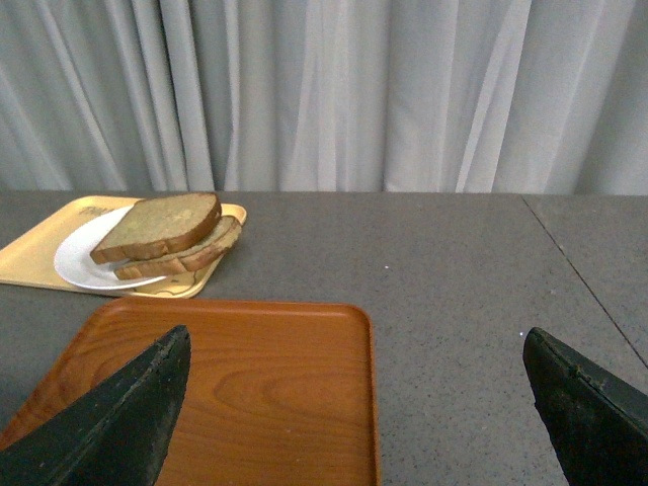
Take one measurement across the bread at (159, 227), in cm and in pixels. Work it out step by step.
Actual size ≈ 13.0 cm
Edge pixels: (106, 235), (218, 219)
Size in the image = √((218 − 106)² + (235 − 219)²) = 113 px
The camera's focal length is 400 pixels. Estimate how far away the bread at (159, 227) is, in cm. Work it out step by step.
Depth = focal length × actual size ÷ size in the image = 400 × 13.0 ÷ 113 = 46.0 cm
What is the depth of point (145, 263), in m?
0.45
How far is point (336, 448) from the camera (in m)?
0.32
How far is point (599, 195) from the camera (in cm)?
68.1
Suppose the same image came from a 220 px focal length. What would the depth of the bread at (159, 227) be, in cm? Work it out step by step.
Depth = focal length × actual size ÷ size in the image = 220 × 13.0 ÷ 113 = 25.3 cm
